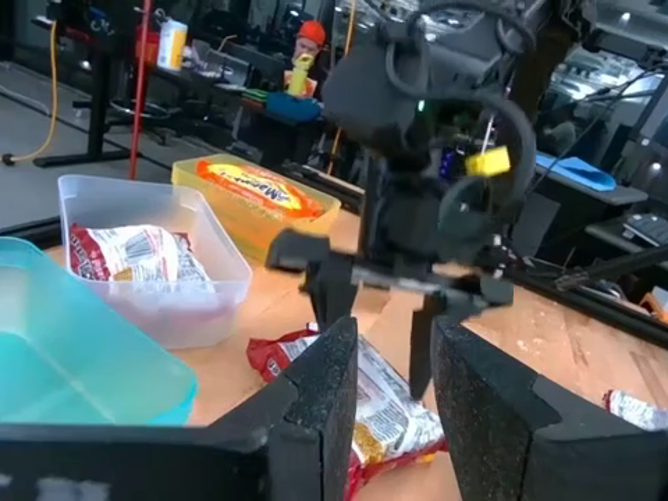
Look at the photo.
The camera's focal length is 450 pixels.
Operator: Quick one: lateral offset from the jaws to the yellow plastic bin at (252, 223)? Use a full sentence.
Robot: Relative to the jaws, the side-to-side position of the yellow plastic bin at (252, 223) is 12.2cm to the left.
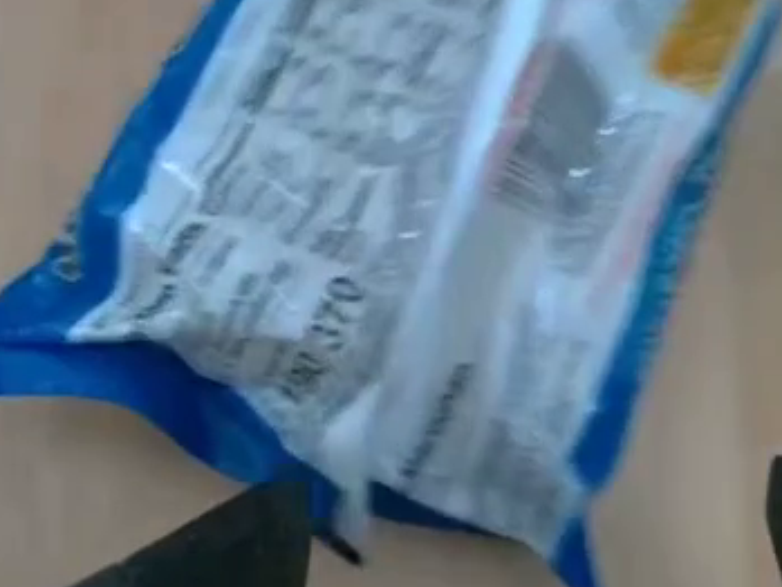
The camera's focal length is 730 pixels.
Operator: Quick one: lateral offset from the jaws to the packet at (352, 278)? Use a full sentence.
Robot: Relative to the jaws, the side-to-side position of the packet at (352, 278) is 3.0cm to the left.
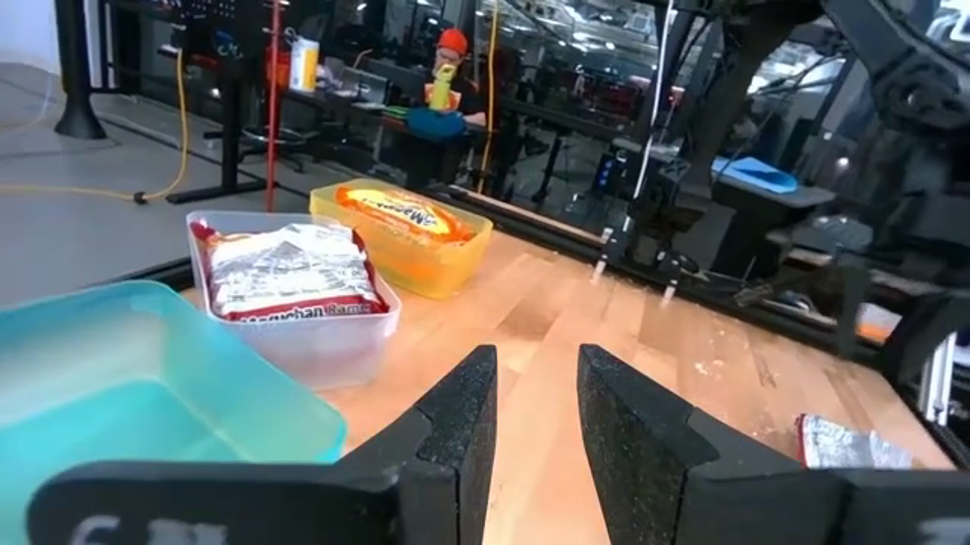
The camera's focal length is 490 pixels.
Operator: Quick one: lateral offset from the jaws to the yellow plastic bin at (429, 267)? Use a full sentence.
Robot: Relative to the jaws, the side-to-side position of the yellow plastic bin at (429, 267) is 7.3cm to the left.
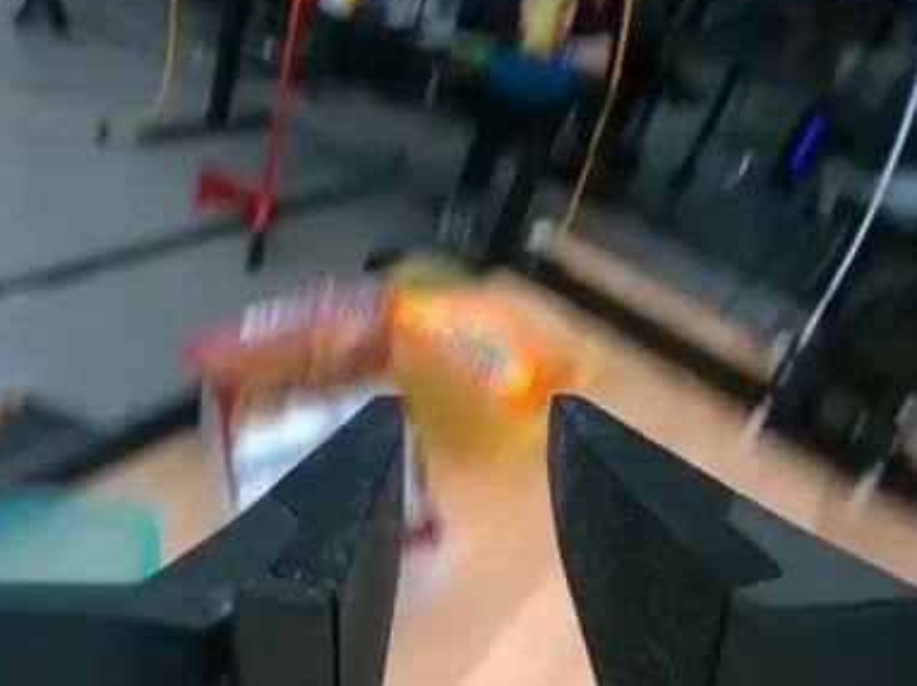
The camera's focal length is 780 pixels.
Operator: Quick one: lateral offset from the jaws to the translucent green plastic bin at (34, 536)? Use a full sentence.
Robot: Relative to the jaws, the side-to-side position of the translucent green plastic bin at (34, 536) is 19.1cm to the left.
